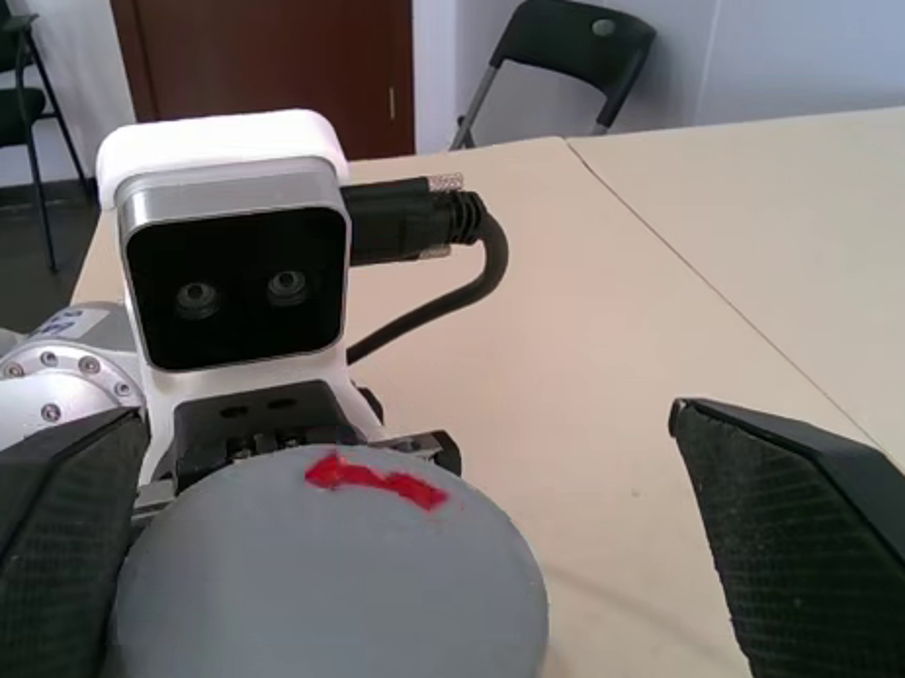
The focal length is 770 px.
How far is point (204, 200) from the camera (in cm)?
13.3
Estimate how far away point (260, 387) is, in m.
0.169
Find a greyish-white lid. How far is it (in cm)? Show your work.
Pixel: (331, 608)
Opposite edges: (116, 638), (548, 638)
Apparent size = 548 − 116 = 432 px
Real size ≈ 4.4 cm
Depth = focal length × real size / apparent size = 770 × 4.4 / 432 = 7.8 cm
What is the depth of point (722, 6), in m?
1.016
